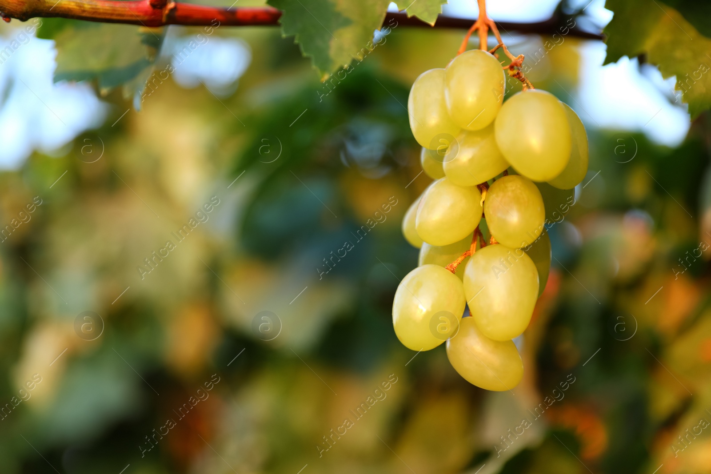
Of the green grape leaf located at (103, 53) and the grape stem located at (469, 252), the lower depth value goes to the grape stem.
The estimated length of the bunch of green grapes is 0.081 m.
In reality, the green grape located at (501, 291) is 0.018 m wide.
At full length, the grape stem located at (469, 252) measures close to 0.013 m.
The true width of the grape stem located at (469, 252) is 0.002 m.
